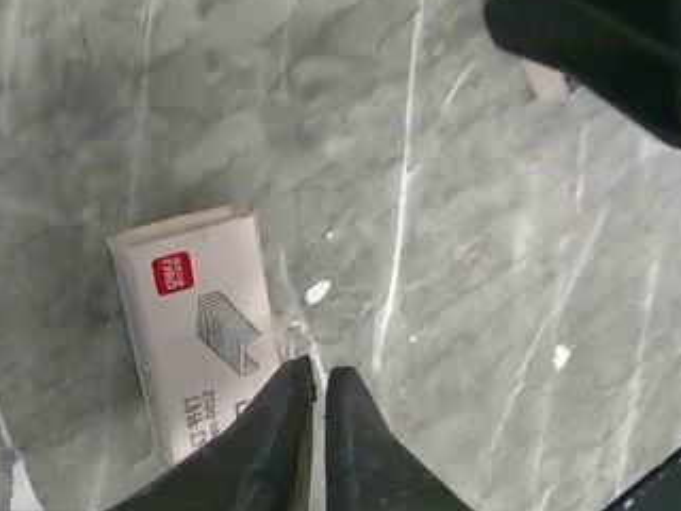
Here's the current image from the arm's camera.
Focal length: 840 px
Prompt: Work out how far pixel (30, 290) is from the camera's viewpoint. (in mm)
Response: about 179 mm

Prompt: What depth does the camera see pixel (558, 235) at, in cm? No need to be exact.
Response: about 28 cm

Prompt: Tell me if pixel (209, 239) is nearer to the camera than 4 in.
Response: no

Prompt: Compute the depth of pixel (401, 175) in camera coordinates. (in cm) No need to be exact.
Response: about 23 cm

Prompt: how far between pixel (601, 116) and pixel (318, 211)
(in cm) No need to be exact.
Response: about 12 cm

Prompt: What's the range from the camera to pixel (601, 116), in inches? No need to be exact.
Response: about 11 in

